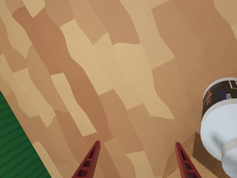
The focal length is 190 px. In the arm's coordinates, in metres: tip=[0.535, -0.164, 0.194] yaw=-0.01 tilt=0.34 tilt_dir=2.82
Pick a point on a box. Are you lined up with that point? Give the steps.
Box: pixel (198, 159)
Going straight down, the gripper lands at: (173, 84)
Offset right in the picture ≈ 0.045 m
Offset up in the picture ≈ -0.075 m
Picture right, in the arm's axes = (cos(yaw), sin(yaw)) = (cos(-0.01), sin(-0.01)) = (1.000, -0.010)
Picture up, in the arm's axes = (-sin(yaw), cos(yaw)) = (0.010, 1.000)
Move = offset right × picture right + offset up × picture up = 0.045 × (1.000, -0.010) + (-0.075) × (0.010, 1.000) = (0.044, -0.075) m
Target = tip + move = (0.535, -0.164) + (0.044, -0.075) = (0.579, -0.239) m
Distance to move = √(0.044² + (-0.075)²) = 0.087 m
Lined up (within 0.02 m)? 0.087 ≥ 0.02, so no
